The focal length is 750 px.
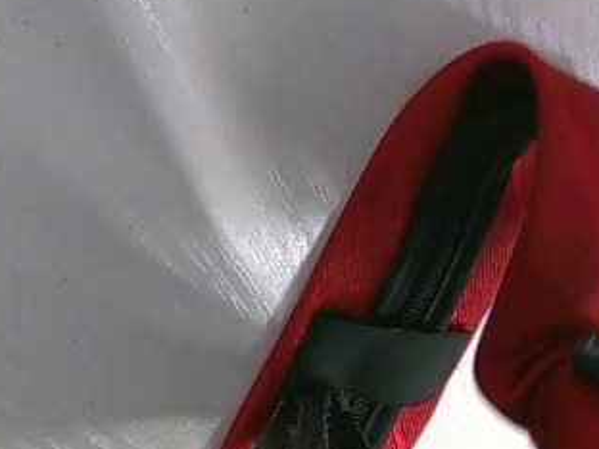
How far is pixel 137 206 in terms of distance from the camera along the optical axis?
0.108 metres

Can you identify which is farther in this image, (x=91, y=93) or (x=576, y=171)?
(x=576, y=171)

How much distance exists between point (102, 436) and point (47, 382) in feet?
0.060

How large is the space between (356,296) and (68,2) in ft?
0.244

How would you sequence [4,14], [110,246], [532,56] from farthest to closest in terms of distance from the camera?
[532,56], [110,246], [4,14]

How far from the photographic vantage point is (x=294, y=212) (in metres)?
0.126

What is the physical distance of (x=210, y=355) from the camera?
0.433ft

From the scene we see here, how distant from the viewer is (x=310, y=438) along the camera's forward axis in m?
0.111

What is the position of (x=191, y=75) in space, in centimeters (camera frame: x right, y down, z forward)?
(-1.4, -2.0, 10.3)

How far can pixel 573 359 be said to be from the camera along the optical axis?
5.60 inches

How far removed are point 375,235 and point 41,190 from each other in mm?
61

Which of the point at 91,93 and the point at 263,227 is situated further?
the point at 263,227

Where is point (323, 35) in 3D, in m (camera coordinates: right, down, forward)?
(0.003, -0.027, 0.111)

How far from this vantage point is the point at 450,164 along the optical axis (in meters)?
0.136

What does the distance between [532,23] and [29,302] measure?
96mm

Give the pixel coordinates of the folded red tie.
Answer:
(582, 215)

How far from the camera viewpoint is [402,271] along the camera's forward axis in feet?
0.463

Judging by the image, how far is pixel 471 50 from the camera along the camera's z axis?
0.129m
